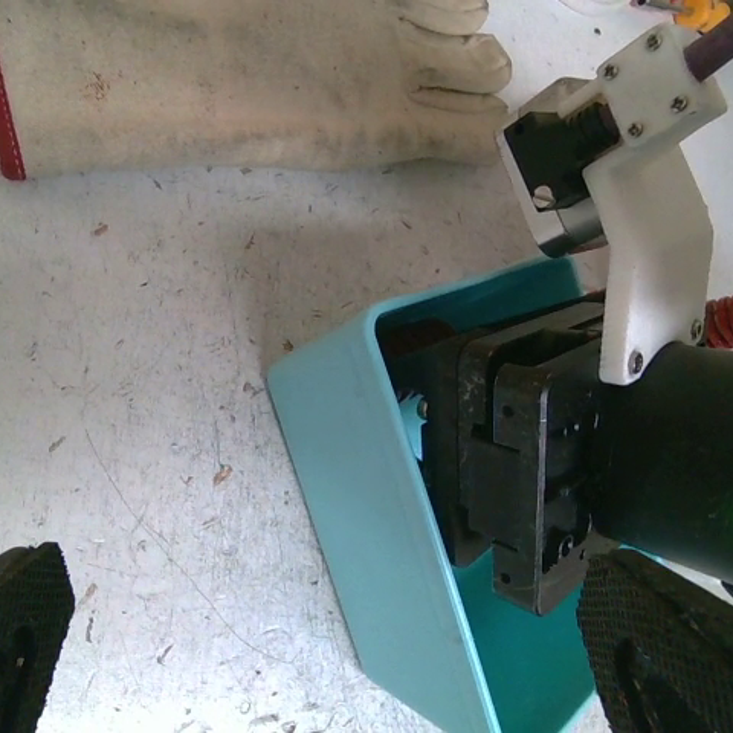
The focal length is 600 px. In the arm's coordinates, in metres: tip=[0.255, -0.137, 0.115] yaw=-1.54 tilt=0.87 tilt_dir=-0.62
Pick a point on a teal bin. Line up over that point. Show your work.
Teal bin: pixel (442, 625)
Where the gripper would land: (124, 544)
Error right in the picture ≈ 0.072 m
Error up in the picture ≈ -0.022 m
Picture right, in the arm's axes = (cos(yaw), sin(yaw)) = (cos(-1.54), sin(-1.54)) = (0.031, -1.000)
Picture up, in the arm's axes = (-sin(yaw), cos(yaw)) = (1.000, 0.031)
Move = error right × picture right + error up × picture up = 0.072 × (0.031, -1.000) + (-0.022) × (1.000, 0.031) = (-0.020, -0.073) m
New position = tip + move = (0.255, -0.137) + (-0.020, -0.073) = (0.235, -0.210) m
Distance to move = √((-0.020)² + (-0.073)²) = 0.076 m
Lined up already (within 0.02 m)? 0.076 ≥ 0.02, so no
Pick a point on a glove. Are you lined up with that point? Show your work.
Glove: pixel (322, 84)
Where the gripper would land: (124, 544)
Error right in the picture ≈ 0.055 m
Error up in the picture ≈ 0.169 m
Picture right, in the arm's axes = (cos(yaw), sin(yaw)) = (cos(-1.54), sin(-1.54)) = (0.031, -1.000)
Picture up, in the arm's axes = (-sin(yaw), cos(yaw)) = (1.000, 0.031)
Move = error right × picture right + error up × picture up = 0.055 × (0.031, -1.000) + 0.169 × (1.000, 0.031) = (0.171, -0.050) m
New position = tip + move = (0.255, -0.137) + (0.171, -0.050) = (0.426, -0.187) m
Distance to move = √(0.171² + (-0.050)²) = 0.178 m
Lined up (within 0.02 m)? 0.178 ≥ 0.02, so no
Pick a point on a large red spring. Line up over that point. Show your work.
Large red spring: pixel (726, 329)
Where the gripper would land: (124, 544)
Error right in the picture ≈ 0.298 m
Error up in the picture ≈ 0.102 m
Picture right, in the arm's axes = (cos(yaw), sin(yaw)) = (cos(-1.54), sin(-1.54)) = (0.031, -1.000)
Picture up, in the arm's axes = (-sin(yaw), cos(yaw)) = (1.000, 0.031)
Move = error right × picture right + error up × picture up = 0.298 × (0.031, -1.000) + 0.102 × (1.000, 0.031) = (0.111, -0.295) m
New position = tip + move = (0.255, -0.137) + (0.111, -0.295) = (0.366, -0.432) m
Distance to move = √(0.111² + (-0.295)²) = 0.315 m
Lined up already (within 0.02 m)? 0.315 ≥ 0.02, so no
